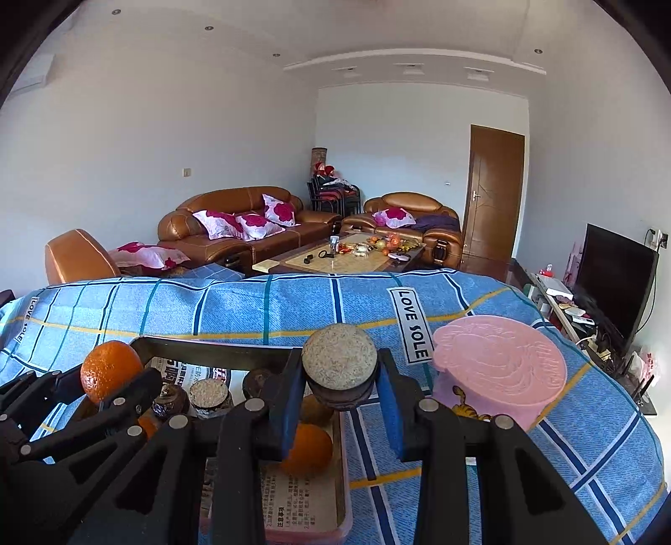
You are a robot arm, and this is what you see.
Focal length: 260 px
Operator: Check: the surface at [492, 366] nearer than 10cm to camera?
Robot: No
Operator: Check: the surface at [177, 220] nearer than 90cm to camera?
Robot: No
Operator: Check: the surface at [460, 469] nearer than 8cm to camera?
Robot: Yes
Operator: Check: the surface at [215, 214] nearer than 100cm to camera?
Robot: No
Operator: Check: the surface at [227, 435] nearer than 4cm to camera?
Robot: No
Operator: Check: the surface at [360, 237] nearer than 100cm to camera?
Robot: No
